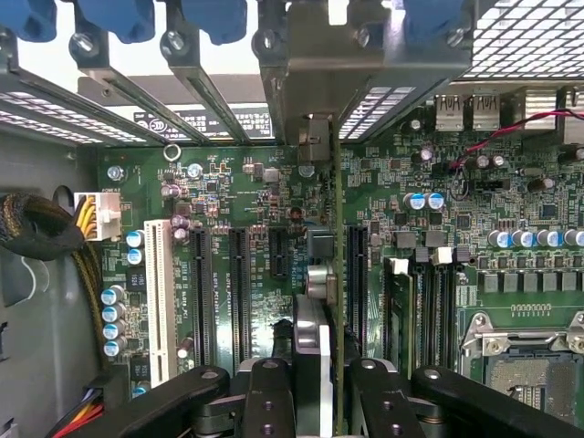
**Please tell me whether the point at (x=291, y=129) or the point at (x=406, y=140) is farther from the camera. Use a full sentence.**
Comparing the point at (x=291, y=129) with the point at (x=406, y=140), the object at greater depth is the point at (x=406, y=140).

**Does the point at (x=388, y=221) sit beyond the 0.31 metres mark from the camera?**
No.

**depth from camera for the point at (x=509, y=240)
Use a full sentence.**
From the lens, the point at (x=509, y=240) is about 0.186 metres away.

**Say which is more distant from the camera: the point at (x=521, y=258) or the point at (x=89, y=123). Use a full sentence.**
Between the point at (x=521, y=258) and the point at (x=89, y=123), the one lying at greater depth is the point at (x=521, y=258).

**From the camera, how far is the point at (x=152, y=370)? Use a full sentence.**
The point at (x=152, y=370) sits 0.182 metres from the camera.

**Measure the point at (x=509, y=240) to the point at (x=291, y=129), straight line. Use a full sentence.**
The distance from the point at (x=509, y=240) to the point at (x=291, y=129) is 0.129 metres.

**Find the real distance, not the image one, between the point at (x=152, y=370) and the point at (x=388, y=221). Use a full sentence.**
The actual distance between the point at (x=152, y=370) and the point at (x=388, y=221) is close to 0.144 metres.

